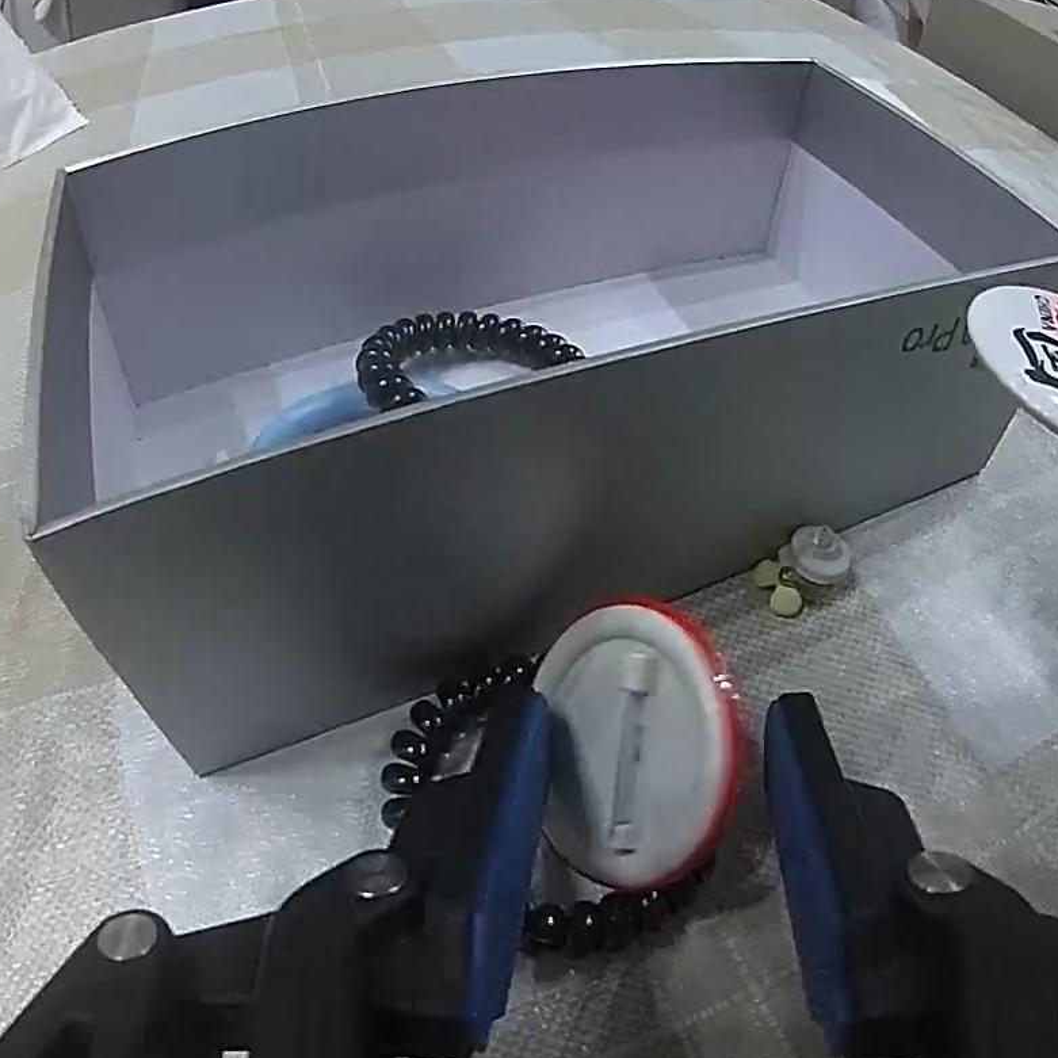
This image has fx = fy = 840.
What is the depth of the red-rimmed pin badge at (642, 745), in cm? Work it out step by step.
Actual size: about 4.2 cm
Endpoints: (633, 601), (652, 890)
Size in pixels = sqrt((652 - 633)^2 + (890 - 601)^2) = 290 px
Distance from the camera = focal length * actual size / size in pixels = 840 * 4.2 / 290 = 12.2 cm
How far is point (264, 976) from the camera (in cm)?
6.1
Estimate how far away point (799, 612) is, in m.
0.155
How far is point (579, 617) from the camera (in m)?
0.139
